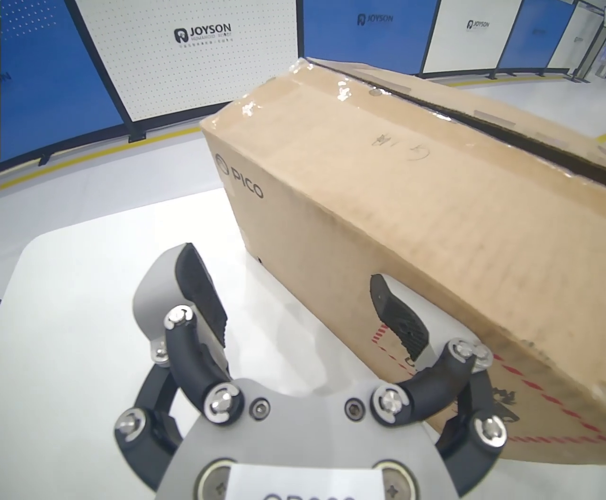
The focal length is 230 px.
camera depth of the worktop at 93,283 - 10.8 inches
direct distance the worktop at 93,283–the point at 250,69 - 85.6 inches
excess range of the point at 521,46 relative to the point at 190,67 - 40.9 inches
